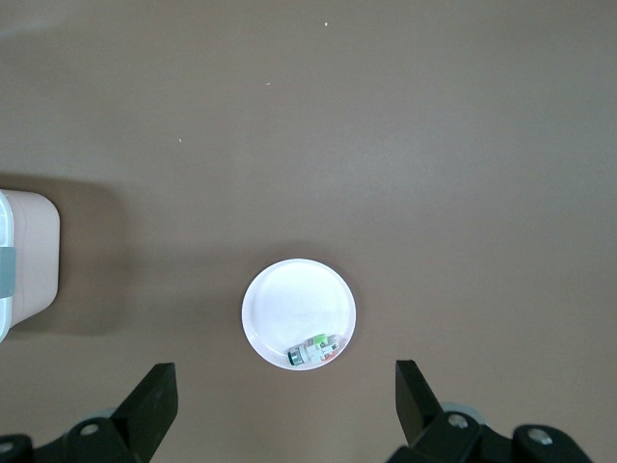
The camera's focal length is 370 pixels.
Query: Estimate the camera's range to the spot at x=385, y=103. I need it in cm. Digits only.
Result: 59.1
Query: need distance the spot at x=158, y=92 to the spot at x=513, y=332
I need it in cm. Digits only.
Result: 70.2
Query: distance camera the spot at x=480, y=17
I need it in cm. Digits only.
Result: 57.7
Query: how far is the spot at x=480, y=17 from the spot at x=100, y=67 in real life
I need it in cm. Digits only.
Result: 60.6
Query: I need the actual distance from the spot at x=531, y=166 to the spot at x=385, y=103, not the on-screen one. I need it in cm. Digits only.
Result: 25.7
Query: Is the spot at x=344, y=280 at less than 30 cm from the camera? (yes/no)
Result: No.
